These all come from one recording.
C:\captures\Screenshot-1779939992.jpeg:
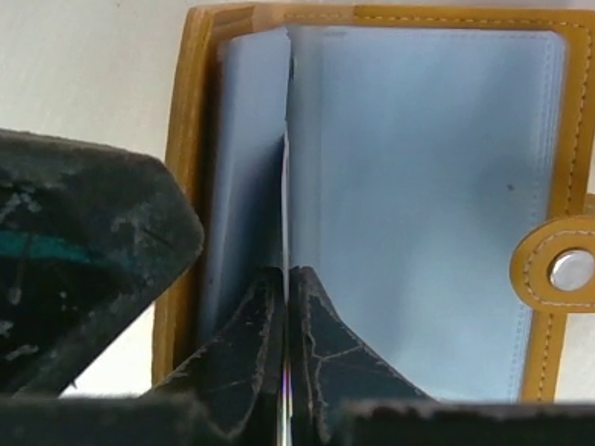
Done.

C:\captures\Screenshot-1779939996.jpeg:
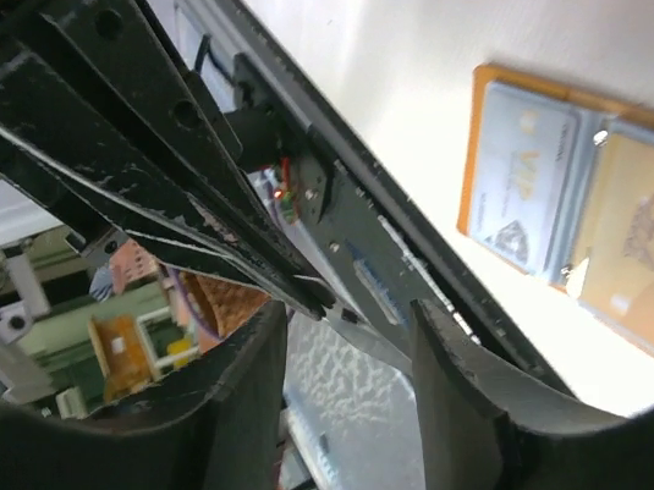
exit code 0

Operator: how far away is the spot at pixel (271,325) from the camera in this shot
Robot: Looks like 120 mm.
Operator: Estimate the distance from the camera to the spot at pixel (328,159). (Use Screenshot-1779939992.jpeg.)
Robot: 154 mm from the camera.
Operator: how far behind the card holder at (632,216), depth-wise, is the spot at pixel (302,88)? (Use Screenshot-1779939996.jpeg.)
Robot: The spot at pixel (302,88) sits 253 mm further back.
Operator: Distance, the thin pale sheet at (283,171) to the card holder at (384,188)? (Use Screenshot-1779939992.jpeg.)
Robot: They're about 23 mm apart.
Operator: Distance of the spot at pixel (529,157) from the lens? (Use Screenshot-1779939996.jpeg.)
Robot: That's 258 mm.
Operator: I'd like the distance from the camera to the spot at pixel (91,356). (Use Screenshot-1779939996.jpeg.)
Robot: Roughly 5020 mm from the viewpoint.
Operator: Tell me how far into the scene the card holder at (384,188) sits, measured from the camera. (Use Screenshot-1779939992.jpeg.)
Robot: Approximately 152 mm.
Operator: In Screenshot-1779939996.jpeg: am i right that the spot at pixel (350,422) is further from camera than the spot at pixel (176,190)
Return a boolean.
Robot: true
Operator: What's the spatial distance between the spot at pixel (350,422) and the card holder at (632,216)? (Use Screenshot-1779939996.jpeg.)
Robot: 465 mm
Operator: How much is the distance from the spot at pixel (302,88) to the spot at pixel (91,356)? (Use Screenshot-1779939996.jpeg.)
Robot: My estimate is 5180 mm.
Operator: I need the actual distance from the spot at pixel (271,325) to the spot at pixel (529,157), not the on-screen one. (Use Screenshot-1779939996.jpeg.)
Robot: Roughly 189 mm in a straight line.
